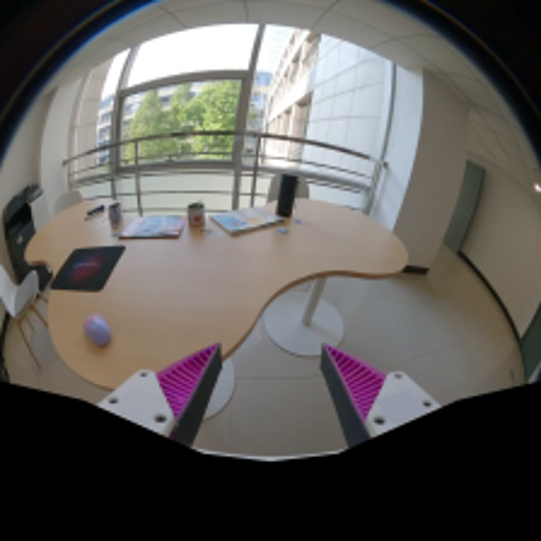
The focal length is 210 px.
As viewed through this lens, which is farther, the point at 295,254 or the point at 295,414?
the point at 295,414

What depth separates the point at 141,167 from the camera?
1.792 m

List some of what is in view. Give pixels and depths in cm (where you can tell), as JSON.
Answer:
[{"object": "small pale lavender mouse", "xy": [100, 329], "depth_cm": 33.8}, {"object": "dark mouse mat", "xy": [88, 269]}, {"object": "chair", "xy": [25, 295]}, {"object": "notebook", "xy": [150, 228], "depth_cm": 76.1}, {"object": "small dark cup", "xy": [196, 213], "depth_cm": 78.3}, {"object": "curved wooden table", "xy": [206, 286], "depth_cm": 55.5}]

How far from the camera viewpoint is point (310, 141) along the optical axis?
1.746 m

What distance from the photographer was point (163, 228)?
77.1 cm

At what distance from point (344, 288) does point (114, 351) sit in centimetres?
181.5

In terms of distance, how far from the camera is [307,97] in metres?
1.749

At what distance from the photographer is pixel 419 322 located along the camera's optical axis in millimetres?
1562

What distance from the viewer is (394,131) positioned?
1598 millimetres

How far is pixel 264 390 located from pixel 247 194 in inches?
70.83

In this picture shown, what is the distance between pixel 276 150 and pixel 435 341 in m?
2.373

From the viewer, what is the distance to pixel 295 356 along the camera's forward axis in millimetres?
1236

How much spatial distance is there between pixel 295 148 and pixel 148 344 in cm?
207.5

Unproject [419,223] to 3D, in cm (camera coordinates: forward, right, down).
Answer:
(182.0, 159.4, -49.9)

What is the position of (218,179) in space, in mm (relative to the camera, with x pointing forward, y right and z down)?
(2007, -542, -930)

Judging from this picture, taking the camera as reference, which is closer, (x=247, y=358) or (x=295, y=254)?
(x=295, y=254)

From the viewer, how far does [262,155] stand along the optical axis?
6.046ft

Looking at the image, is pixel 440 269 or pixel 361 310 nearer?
pixel 361 310
